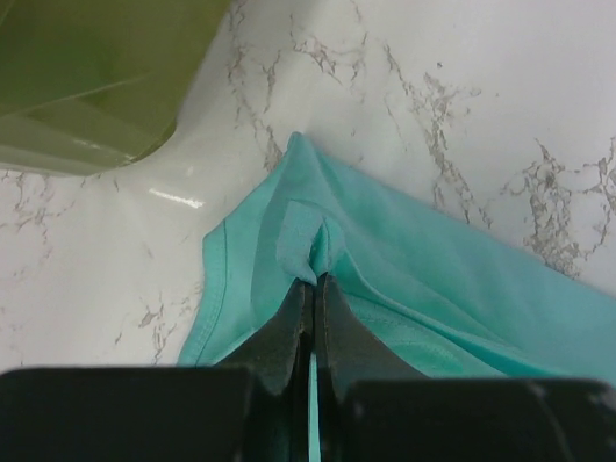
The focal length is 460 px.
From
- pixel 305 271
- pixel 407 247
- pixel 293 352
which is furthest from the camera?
pixel 407 247

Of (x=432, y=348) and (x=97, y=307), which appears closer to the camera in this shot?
(x=432, y=348)

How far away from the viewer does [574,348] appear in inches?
9.39

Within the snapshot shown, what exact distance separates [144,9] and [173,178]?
109 millimetres

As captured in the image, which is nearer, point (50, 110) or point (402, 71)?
point (50, 110)

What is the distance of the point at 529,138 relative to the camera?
0.818ft

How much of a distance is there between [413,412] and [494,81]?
0.856 feet

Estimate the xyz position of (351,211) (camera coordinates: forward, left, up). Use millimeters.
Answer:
(251, -24, 11)

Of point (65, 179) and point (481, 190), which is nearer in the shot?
point (481, 190)

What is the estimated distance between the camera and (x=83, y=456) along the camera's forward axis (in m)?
0.031

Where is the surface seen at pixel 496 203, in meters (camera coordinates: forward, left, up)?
(0.250, -0.105, 0.015)

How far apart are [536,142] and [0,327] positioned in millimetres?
337

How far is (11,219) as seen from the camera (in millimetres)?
285

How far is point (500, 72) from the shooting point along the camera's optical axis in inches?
9.95

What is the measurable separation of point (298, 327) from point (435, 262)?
16.4cm

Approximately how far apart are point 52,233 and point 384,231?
0.658 ft

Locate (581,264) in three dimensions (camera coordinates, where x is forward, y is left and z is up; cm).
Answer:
(24.3, -15.0, -1.8)

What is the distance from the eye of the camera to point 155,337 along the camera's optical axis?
0.271 metres

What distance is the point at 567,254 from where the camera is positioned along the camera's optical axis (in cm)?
24.4

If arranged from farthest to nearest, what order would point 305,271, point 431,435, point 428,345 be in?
1. point 428,345
2. point 305,271
3. point 431,435

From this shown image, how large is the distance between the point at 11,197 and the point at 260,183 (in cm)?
15.9

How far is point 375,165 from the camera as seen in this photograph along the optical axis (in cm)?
25.9

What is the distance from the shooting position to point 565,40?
0.817 feet
